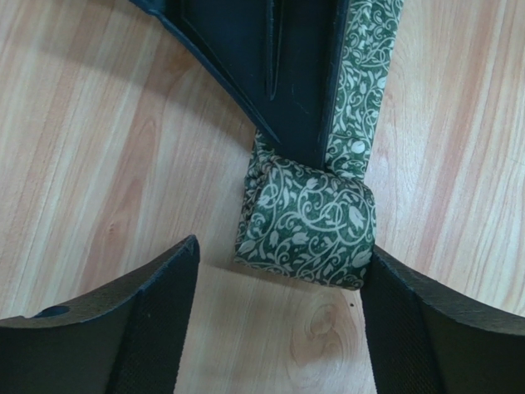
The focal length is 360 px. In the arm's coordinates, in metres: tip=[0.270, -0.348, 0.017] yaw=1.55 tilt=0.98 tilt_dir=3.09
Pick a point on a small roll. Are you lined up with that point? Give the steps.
Small roll: at (306, 220)
Spot straight below the gripper: (277, 247)
Offset right in the image: about 0.009 m
Offset up in the image: about 0.009 m
Image right, in the arm's axes = (cos(yaw), sin(yaw)) = (cos(1.55), sin(1.55)) = (0.021, 1.000)
Image up, in the arm's axes = (-sin(yaw), cos(yaw)) = (-1.000, 0.021)
Move = offset right * image right + offset up * image up = 0.009 * (0.021, 1.000) + 0.009 * (-1.000, 0.021) = (-0.009, 0.009) m
New position = tip + move = (0.270, -0.348) + (-0.009, 0.009) = (0.261, -0.339) m
Length of the move = sqrt((-0.009)^2 + 0.009^2) = 0.013 m
Lined up (within 0.02 m)? 0.013 < 0.02, so yes
